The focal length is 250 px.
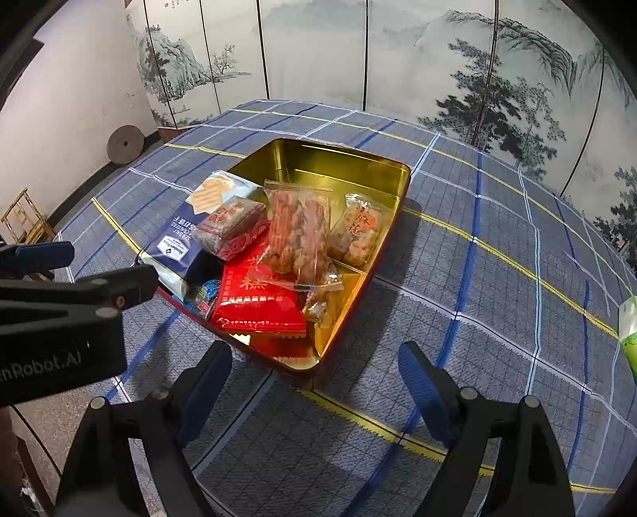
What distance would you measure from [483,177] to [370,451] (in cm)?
43.4

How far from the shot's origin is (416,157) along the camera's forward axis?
0.351 meters

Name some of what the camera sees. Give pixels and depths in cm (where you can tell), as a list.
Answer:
- green packet (629, 330)
- red packet (258, 302): 14.8 cm
- small red-print packet (231, 222): 16.4 cm
- gold tin tray (342, 159): 27.0 cm
- blue soda cracker pack (175, 242): 17.8 cm

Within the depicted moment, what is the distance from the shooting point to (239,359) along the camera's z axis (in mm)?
171

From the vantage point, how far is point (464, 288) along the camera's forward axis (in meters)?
0.199

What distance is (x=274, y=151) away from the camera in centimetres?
28.9

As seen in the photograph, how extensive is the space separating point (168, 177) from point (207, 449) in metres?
0.404

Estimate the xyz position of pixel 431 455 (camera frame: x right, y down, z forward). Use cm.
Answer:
(8.1, 12.4, 12.0)

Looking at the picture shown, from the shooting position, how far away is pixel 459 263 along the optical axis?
0.217 m

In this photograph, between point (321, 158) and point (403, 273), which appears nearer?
point (403, 273)

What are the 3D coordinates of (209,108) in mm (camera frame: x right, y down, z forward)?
(-714, -1141, 1280)

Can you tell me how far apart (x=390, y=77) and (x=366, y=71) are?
10.7 cm

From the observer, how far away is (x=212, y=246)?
15.7cm

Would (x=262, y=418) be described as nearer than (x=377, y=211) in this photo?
Yes

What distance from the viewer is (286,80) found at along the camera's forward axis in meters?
0.911

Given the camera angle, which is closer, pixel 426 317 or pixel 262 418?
pixel 262 418

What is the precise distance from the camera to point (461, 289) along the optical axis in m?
0.198

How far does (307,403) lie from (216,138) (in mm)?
511
